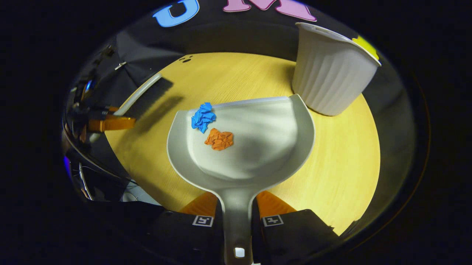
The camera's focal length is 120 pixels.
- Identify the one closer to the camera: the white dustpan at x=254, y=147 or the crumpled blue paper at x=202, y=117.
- the white dustpan
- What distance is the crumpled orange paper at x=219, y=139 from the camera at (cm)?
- 17.6 centimetres
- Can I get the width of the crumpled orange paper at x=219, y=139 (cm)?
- 4.2 centimetres
